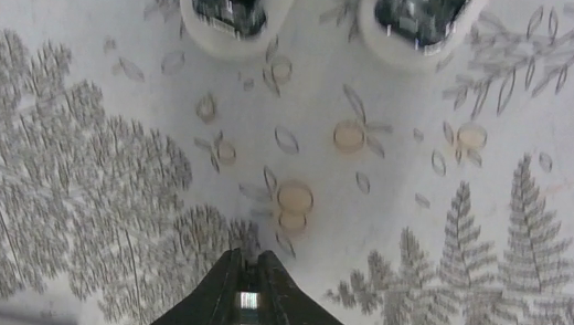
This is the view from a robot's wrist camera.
(1) In this picture, how far from the camera is the spot at (103, 188)?
a: 14 centimeters b: 27 centimeters c: 50 centimeters
Solution: a
(2) In this picture, how far from the camera is the spot at (325, 133)?
a: 27 centimeters b: 10 centimeters c: 14 centimeters d: 20 centimeters
Solution: c
(3) In this picture, how far from the camera is the spot at (503, 216)?
a: 23 centimeters b: 14 centimeters c: 6 centimeters d: 9 centimeters
Solution: b
(4) In this picture, how far from the camera is the spot at (236, 70)?
a: 23 centimeters b: 13 centimeters
Solution: b
